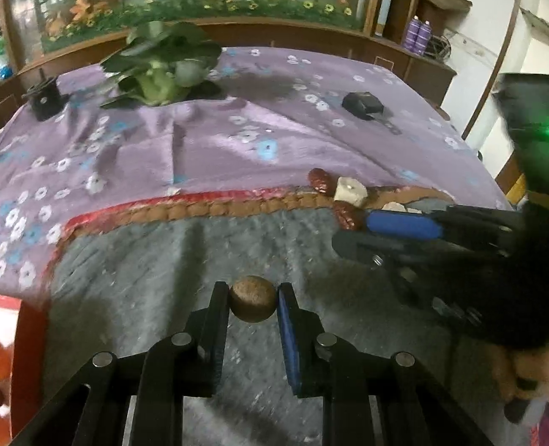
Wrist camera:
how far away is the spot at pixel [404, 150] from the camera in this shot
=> about 30.0 cm
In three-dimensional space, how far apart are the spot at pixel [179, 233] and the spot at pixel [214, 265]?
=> about 3.4 cm
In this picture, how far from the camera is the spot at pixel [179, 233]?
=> about 17.3 cm
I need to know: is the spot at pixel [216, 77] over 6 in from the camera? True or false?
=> true
